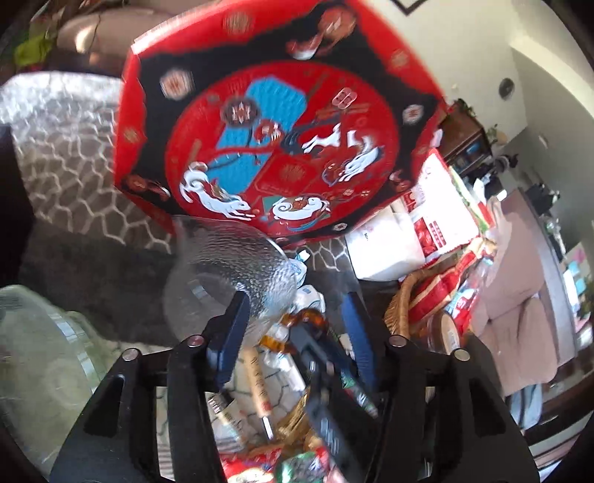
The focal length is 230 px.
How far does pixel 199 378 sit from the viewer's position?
6.3cm

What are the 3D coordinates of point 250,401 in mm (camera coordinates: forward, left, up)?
(166, 39, -140)

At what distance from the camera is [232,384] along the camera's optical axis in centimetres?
16.7

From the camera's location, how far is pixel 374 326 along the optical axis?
8.7 cm

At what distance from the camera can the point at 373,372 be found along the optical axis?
2.58 inches

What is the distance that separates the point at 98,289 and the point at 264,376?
16.7cm

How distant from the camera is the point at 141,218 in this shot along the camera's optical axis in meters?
0.195

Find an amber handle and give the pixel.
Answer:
[315,318]

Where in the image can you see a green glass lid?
[41,357]

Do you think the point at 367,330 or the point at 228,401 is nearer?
the point at 367,330

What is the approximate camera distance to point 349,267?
321mm

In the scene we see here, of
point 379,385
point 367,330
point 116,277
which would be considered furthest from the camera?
point 116,277

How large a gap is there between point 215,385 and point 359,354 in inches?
2.19

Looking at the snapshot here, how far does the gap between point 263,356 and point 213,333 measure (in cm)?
13.1

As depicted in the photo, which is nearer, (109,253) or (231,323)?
(231,323)

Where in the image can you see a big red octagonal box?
[275,126]

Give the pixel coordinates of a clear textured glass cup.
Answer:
[230,275]

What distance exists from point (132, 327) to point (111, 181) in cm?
15.9

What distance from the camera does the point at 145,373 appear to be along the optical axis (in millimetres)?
61

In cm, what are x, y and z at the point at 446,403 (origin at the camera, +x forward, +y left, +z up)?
(4.8, -4.9, -5.2)

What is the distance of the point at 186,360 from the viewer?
0.216ft
